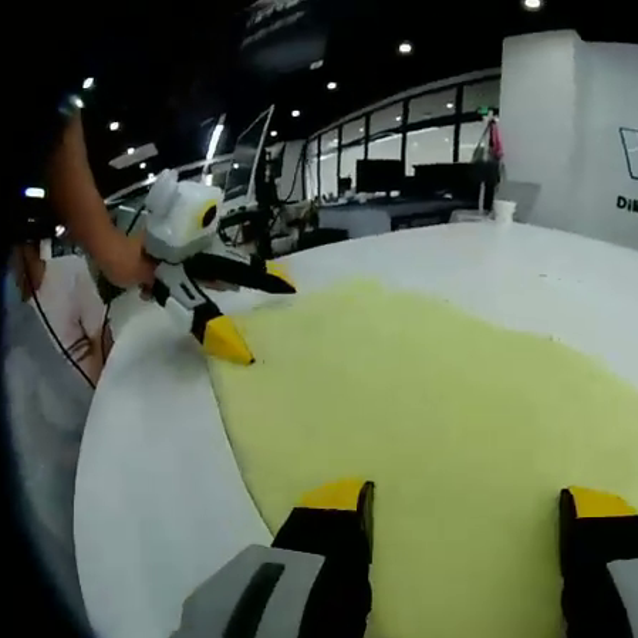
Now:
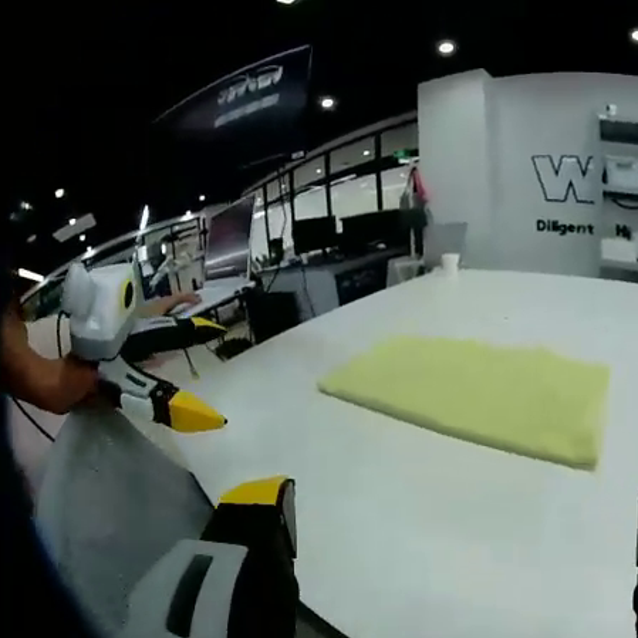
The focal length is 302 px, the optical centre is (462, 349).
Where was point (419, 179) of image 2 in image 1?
[497, 133]
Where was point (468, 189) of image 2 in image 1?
[547, 150]
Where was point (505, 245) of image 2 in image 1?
[580, 216]
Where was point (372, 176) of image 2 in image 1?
[451, 128]
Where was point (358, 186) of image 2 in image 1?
[440, 140]
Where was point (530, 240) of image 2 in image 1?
[608, 217]
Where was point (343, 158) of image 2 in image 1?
[424, 108]
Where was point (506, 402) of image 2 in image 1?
[449, 420]
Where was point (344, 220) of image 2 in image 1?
[416, 167]
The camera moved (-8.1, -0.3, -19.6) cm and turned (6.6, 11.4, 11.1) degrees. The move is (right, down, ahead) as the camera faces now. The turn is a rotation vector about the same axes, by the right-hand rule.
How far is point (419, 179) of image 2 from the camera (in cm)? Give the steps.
Same point in image 1: (497, 133)
Lens distortion: too large to triangulate
Estimated depth ≈ 249.2 cm
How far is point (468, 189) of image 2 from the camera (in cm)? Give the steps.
Same point in image 1: (547, 150)
Lens distortion: too large to triangulate
Estimated depth ≈ 245.9 cm
